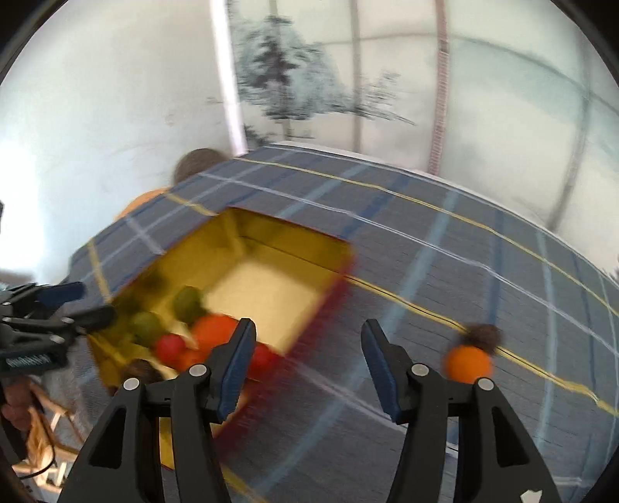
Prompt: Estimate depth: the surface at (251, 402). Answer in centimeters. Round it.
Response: roughly 13 cm

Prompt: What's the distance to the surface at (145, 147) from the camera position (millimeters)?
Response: roughly 1164 mm

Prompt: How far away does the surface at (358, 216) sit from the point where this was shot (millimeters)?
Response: roughly 336 mm

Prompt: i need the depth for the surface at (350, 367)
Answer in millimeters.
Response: roughly 178 mm

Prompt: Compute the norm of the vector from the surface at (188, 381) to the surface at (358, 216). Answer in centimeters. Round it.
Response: roughly 31 cm

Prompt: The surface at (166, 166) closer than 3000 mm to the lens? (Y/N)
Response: Y

